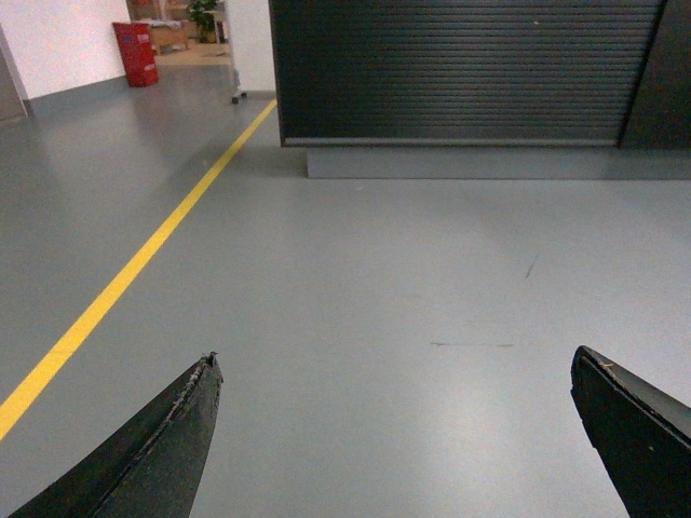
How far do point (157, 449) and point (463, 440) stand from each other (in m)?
0.779

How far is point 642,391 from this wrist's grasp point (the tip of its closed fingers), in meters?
0.049

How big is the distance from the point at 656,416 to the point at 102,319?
1185mm

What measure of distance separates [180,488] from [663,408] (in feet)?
0.292

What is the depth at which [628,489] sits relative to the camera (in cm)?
8.2

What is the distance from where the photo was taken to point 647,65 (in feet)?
5.284

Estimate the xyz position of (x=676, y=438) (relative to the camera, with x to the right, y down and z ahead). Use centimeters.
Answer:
(5.2, 2.8, 7.0)

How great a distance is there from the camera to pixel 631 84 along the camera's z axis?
65.05 inches

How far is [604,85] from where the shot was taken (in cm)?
165.5

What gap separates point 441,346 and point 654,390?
0.904 m

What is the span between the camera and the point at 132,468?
68 millimetres

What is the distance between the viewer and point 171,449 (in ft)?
0.257

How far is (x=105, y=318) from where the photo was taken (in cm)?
105.4

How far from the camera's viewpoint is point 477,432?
78.0cm

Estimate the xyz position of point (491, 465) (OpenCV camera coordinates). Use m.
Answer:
(0.229, 0.330, 0.725)

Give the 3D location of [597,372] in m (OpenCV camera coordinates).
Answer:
(0.050, 0.021, 0.088)

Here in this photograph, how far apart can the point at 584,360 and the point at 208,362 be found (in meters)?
0.083

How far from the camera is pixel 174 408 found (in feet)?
0.263

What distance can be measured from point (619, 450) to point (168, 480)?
0.278 ft
